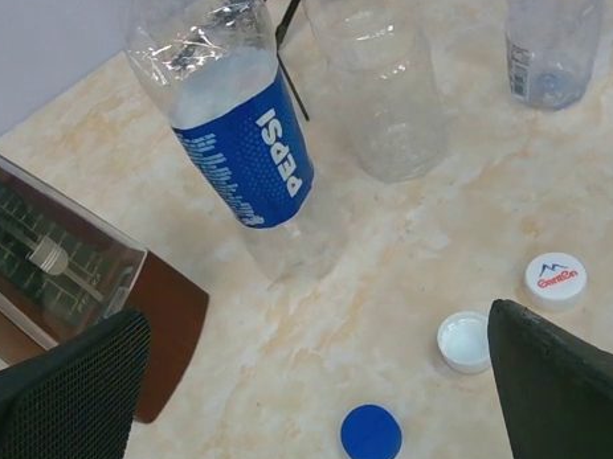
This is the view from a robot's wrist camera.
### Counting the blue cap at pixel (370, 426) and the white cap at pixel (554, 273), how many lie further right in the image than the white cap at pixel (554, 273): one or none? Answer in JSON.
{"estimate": "none"}

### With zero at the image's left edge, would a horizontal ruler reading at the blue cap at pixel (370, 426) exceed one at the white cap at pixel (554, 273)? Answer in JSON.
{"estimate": "no"}

